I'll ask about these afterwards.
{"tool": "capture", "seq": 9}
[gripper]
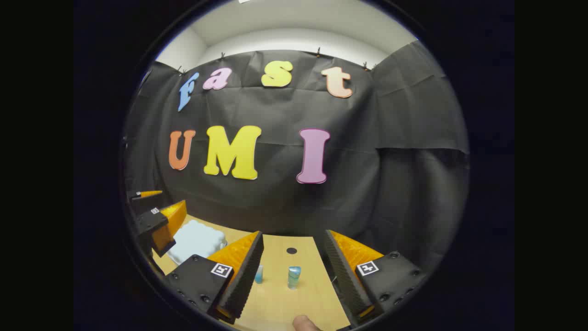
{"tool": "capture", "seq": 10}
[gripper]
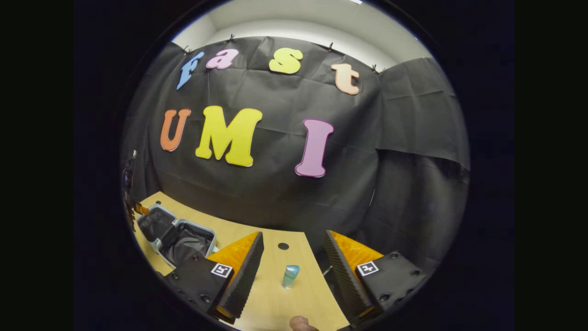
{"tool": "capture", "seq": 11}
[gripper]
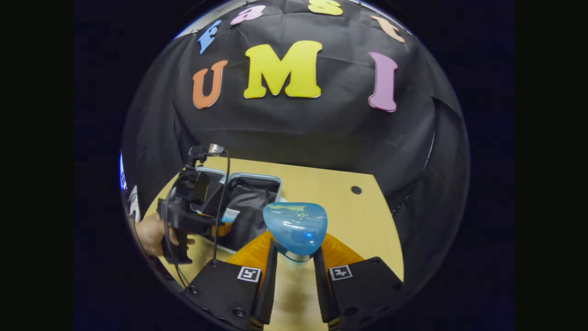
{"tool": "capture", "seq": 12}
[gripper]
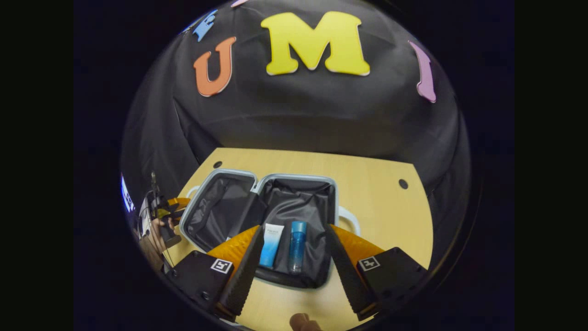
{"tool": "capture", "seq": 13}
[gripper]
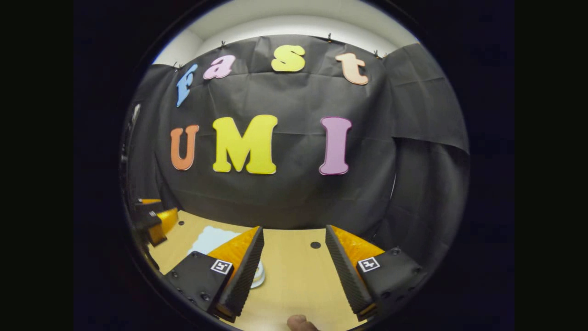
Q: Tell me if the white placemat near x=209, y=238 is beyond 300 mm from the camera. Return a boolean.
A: True
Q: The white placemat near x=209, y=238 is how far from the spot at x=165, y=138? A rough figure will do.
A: Around 779 mm.
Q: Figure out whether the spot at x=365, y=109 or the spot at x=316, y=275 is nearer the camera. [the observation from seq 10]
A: The spot at x=316, y=275.
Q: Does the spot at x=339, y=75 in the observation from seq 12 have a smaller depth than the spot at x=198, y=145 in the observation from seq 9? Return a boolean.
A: True
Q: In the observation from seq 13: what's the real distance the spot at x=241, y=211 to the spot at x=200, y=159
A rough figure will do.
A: Around 415 mm.
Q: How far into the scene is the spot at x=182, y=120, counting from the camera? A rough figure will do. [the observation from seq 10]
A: Around 643 mm.
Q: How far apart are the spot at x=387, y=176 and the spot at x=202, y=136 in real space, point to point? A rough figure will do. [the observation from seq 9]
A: Around 1161 mm.
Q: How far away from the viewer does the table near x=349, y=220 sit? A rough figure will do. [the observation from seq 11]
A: Around 495 mm.
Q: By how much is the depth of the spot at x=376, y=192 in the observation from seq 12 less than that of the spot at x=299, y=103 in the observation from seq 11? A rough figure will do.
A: 142 mm.
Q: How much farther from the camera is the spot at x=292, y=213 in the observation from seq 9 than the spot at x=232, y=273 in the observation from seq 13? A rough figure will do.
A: 775 mm.
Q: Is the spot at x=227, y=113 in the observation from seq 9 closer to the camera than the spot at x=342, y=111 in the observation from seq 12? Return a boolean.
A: False
